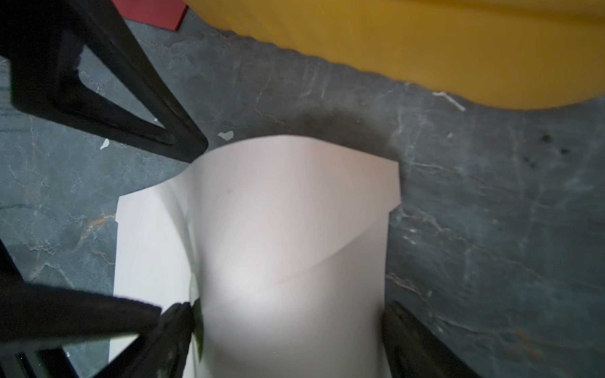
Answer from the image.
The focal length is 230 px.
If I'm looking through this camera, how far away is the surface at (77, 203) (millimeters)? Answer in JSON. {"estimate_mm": 173}
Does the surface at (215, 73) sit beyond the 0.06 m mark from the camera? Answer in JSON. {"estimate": true}
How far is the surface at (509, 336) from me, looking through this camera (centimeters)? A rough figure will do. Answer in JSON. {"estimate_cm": 9}
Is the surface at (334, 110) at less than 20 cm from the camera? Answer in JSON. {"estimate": true}
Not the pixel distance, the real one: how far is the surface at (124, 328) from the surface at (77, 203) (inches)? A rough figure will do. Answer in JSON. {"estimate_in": 7}
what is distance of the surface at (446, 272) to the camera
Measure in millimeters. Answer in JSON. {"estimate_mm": 97}
